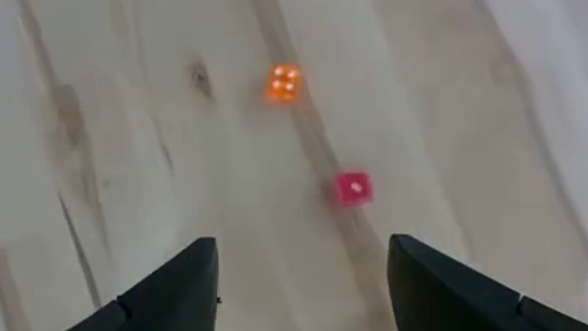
the small red die seen at [353, 182] left/right of gripper: right
range to the orange-red die seen at [285, 80] from gripper tips (centimeters): 13.4
TCP advance needed to reach the small red die seen at [353, 182] (centimeters): 11.1
